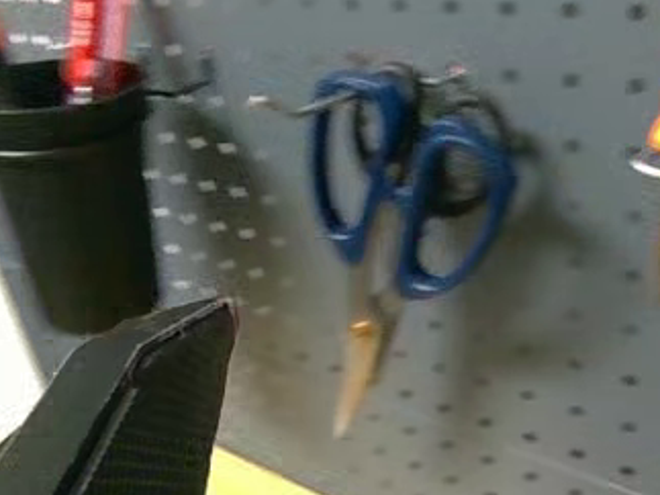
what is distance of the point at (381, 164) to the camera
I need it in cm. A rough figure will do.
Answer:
The distance between the lens and the point at (381, 164) is 29 centimetres.
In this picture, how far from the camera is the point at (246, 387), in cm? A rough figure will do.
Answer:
The camera sees the point at (246, 387) at a depth of 53 centimetres.
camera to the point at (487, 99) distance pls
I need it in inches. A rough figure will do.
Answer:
Seen from the camera, the point at (487, 99) lies at a depth of 12 inches.
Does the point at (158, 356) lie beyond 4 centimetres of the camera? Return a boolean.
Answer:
True
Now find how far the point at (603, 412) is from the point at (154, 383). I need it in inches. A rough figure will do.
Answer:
The point at (603, 412) lies at a distance from the point at (154, 383) of about 12 inches.
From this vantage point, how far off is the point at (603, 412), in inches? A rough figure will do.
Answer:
The z-distance from the camera to the point at (603, 412) is 14 inches.
